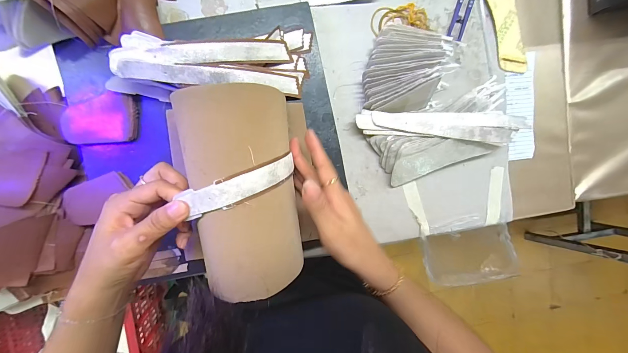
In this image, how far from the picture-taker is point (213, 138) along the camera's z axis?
0.223m

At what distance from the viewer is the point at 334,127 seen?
358 millimetres

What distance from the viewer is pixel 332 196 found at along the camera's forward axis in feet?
0.922

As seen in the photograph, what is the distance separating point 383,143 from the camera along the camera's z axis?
36.8 centimetres

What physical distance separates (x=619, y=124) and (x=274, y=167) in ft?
1.750

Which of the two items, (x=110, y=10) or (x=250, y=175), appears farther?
(x=110, y=10)

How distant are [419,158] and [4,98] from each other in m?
0.482

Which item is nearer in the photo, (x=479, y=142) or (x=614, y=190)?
(x=479, y=142)

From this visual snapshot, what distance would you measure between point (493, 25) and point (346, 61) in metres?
0.209

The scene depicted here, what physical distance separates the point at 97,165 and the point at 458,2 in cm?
50.8

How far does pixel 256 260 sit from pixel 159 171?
0.127 m

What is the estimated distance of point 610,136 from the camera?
0.422 meters

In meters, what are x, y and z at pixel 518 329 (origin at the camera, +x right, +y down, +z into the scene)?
(0.999, 0.749, 1.364)

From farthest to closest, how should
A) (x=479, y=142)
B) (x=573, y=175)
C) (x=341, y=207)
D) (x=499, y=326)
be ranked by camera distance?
(x=499, y=326)
(x=573, y=175)
(x=479, y=142)
(x=341, y=207)

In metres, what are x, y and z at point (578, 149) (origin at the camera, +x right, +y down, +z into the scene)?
(0.398, -0.040, 0.419)

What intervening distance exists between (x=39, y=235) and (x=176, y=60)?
0.259 m

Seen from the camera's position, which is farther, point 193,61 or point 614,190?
point 614,190

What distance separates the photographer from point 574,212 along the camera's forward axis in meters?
1.139

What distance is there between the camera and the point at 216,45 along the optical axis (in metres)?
0.289

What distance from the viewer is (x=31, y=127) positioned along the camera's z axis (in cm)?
30.6

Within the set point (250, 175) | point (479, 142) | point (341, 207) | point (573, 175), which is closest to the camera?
point (250, 175)

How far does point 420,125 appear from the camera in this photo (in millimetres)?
361

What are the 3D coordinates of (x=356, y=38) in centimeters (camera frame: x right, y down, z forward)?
(5.7, -18.3, 37.0)
